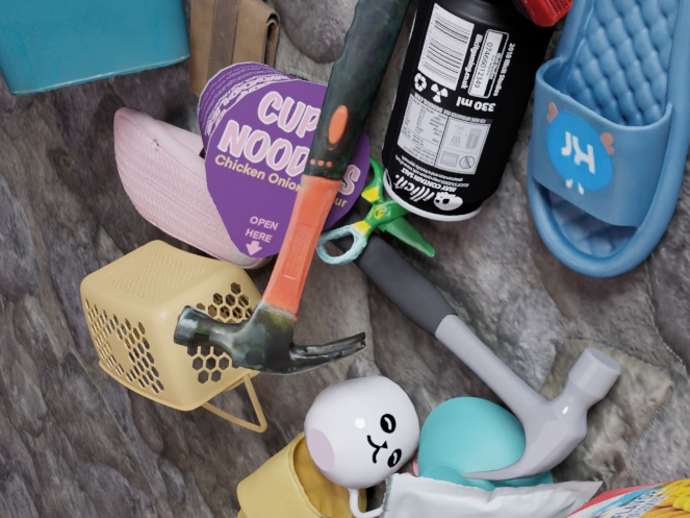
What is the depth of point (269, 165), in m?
0.67
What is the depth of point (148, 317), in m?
0.85
